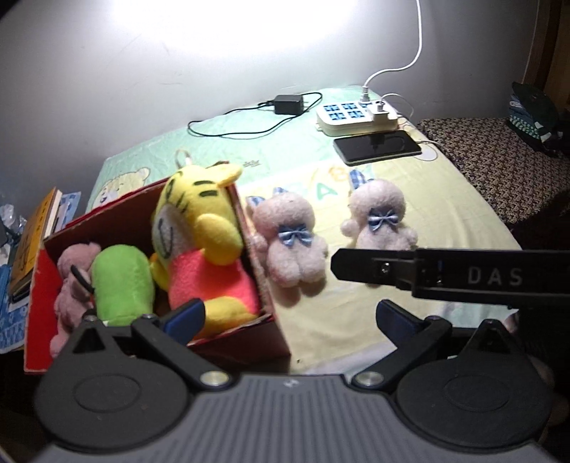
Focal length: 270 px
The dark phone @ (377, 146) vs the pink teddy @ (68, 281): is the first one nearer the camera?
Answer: no
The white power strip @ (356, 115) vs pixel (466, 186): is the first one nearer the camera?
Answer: no
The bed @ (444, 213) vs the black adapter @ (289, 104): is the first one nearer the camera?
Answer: yes
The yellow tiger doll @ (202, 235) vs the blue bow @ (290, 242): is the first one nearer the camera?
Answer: yes
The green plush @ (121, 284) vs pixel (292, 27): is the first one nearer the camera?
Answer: yes
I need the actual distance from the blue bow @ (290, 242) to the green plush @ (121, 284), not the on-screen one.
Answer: I'd say 19.4 centimeters.
